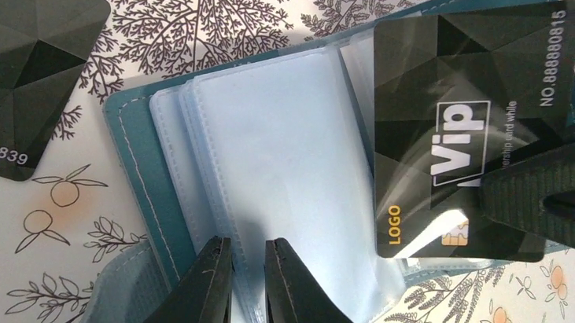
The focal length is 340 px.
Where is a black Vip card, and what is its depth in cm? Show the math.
Position in the image: (473, 85)
Opposite edges: (474, 12), (474, 257)
Size in pixels = 257 − 12 = 245 px
Actual size ≈ 8.2 cm
Depth = focal length × actual size / size in pixels = 340 × 8.2 / 245 = 11.4 cm
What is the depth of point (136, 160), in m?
0.09
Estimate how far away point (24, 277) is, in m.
0.08
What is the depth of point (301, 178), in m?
0.10
